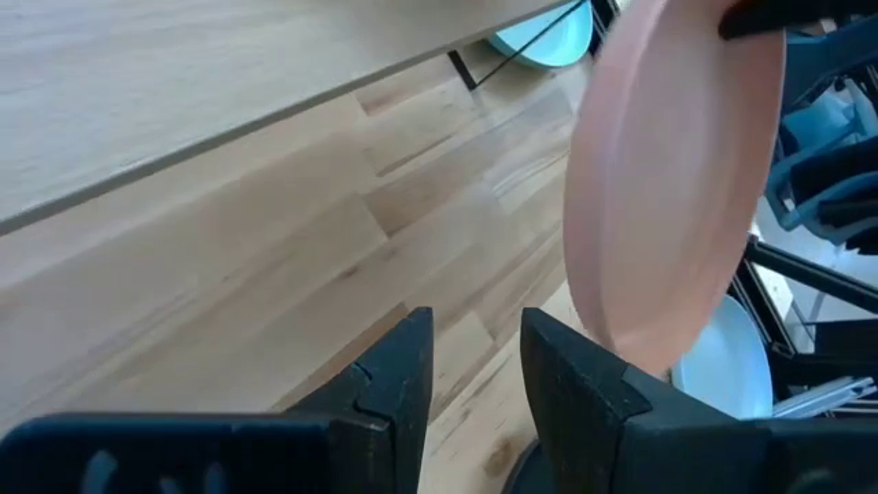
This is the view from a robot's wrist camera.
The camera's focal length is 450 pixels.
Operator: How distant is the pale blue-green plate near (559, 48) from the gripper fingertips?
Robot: It measures 437 mm.
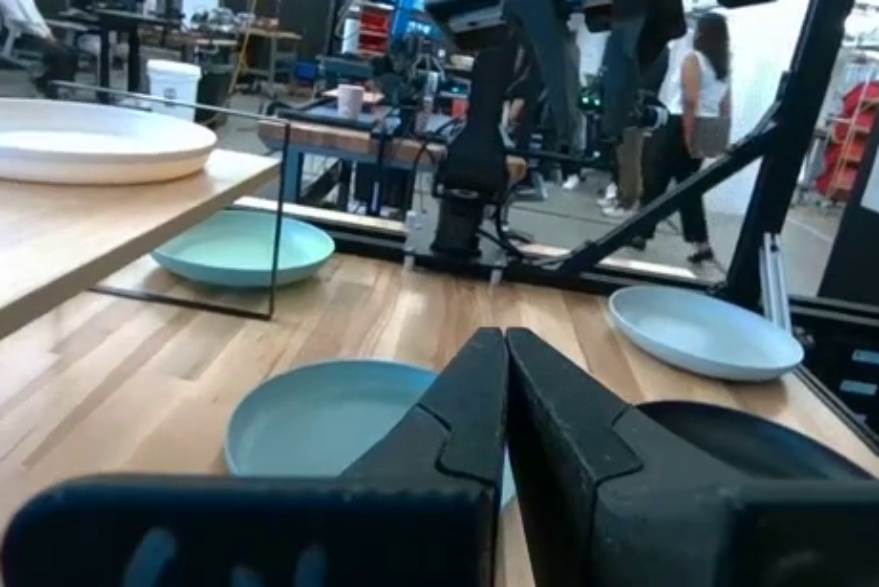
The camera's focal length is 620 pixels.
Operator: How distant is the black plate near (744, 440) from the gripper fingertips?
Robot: It measures 434 mm.
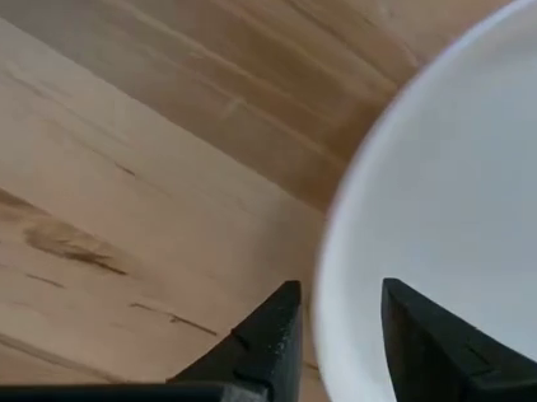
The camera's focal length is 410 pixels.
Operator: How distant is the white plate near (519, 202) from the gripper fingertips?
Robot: It measures 70 mm.
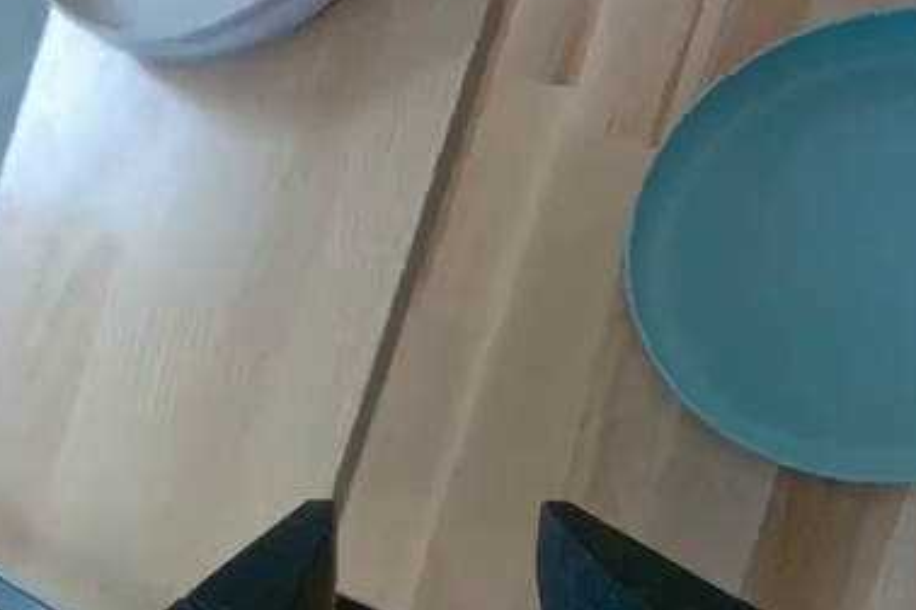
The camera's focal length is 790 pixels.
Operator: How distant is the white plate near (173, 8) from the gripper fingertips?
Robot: It measures 240 mm.
